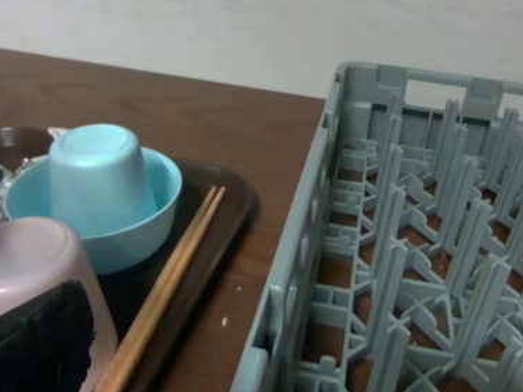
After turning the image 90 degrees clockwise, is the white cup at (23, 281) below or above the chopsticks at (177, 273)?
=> above
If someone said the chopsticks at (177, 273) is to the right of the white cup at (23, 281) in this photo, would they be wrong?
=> no
